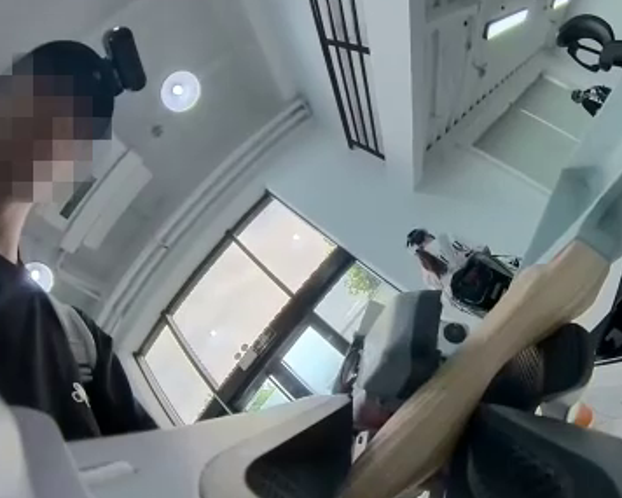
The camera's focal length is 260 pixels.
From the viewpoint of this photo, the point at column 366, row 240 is 3.2 m away.
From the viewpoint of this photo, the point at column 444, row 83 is 2.5 m away.
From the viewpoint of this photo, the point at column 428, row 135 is 3.1 m away.
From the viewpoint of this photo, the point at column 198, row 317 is 3.9 m away.
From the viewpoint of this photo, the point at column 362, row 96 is 2.8 m away.
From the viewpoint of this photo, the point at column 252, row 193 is 4.3 m away.
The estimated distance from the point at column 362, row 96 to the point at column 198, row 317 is 3.6 m.
